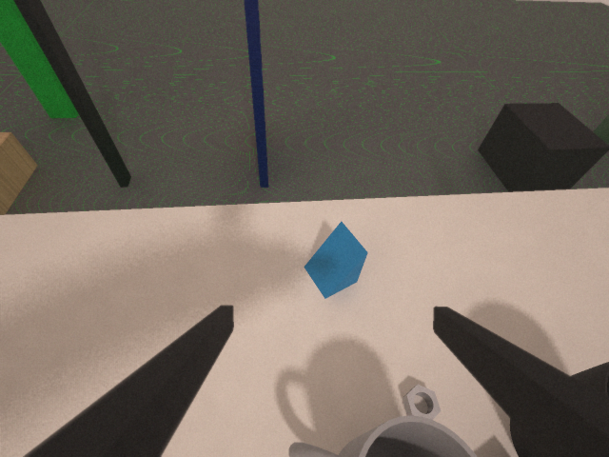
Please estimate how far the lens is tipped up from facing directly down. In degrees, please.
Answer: approx. 39°
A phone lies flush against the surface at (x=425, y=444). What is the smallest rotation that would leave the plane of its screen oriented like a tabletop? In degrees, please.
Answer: approx. 90°
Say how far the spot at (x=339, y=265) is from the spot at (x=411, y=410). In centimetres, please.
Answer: approx. 14.4cm
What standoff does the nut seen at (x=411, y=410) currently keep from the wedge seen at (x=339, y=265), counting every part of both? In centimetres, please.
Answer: approx. 11.4cm
